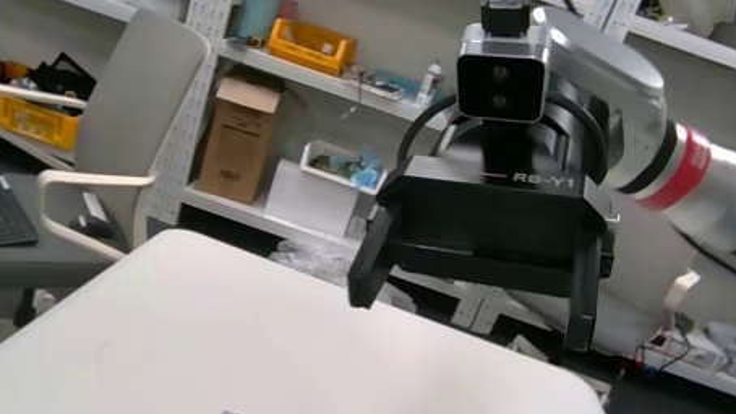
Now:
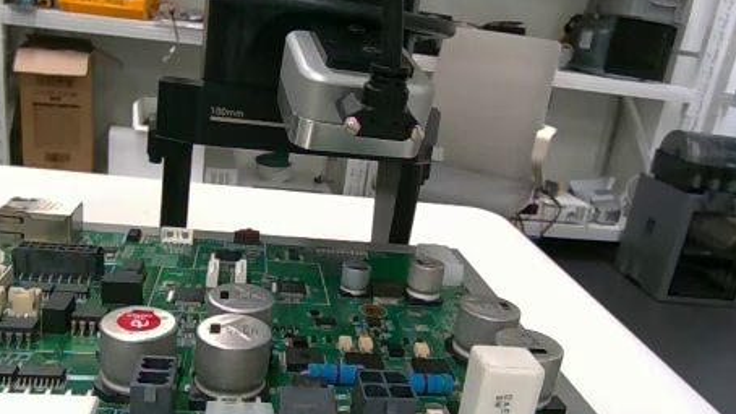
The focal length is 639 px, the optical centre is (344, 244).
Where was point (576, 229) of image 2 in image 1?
[701, 374]
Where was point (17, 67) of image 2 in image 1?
[219, 94]
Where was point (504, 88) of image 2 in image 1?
[658, 220]
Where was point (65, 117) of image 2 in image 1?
[245, 143]
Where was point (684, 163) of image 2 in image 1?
out of view
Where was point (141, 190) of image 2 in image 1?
[293, 291]
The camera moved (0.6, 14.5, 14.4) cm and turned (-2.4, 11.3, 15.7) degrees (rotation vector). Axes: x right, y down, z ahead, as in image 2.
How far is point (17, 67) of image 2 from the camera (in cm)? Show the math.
Match in image 1: (219, 94)
Lens distortion: small
Corrected for the turn = (219, 94) rotated by (2.4, -11.3, -15.7) degrees = (37, 115)
Shift in y = 115 - 67 = 48 px
Pixels from centre = 115 - 244 = -129 px
Depth = (focal length * move down - pixels from centre * move ahead) / shift = (639 * 14.5 - (-129) * 14.4) / 48 = (9265.5 - (-1857.6)) / 48 = 11123.1 / 48 = 231.7 cm
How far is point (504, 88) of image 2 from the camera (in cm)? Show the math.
Match in image 1: (658, 220)
Lens distortion: small
Corrected for the turn = (658, 220) rotated by (2.4, -11.3, -15.7) degrees = (496, 134)
Shift in y = 134 - 88 = 46 px
Pixels from centre = 134 - 244 = -110 px
Depth = (focal length * move down - pixels from centre * move ahead) / shift = (639 * 14.5 - (-110) * 14.4) / 46 = (9265.5 - (-1584)) / 46 = 10849.5 / 46 = 235.9 cm
